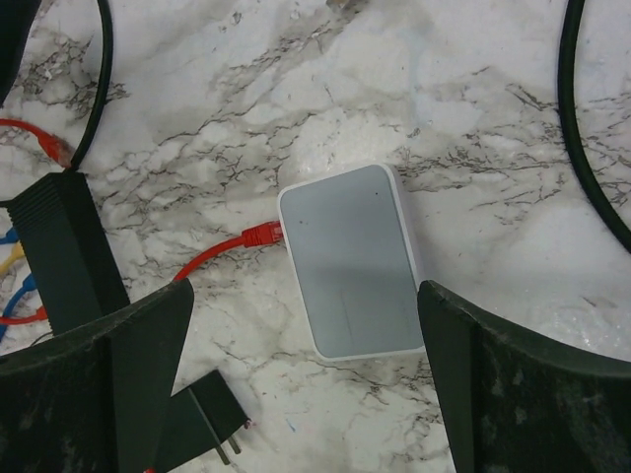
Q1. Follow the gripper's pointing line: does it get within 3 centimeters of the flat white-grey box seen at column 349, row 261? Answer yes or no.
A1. No.

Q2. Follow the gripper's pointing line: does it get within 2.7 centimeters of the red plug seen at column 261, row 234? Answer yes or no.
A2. No.

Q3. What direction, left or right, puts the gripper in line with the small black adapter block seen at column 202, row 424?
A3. Left.

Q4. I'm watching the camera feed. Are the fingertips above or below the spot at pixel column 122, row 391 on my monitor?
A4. Above.

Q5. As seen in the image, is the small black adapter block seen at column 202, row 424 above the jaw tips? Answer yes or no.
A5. No.

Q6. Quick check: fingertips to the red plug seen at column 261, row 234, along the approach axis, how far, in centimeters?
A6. Around 7 centimeters.

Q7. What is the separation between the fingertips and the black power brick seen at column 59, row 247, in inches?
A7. Around 10 inches.

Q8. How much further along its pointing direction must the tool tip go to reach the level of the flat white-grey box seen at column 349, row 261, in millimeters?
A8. Around 45 millimeters.

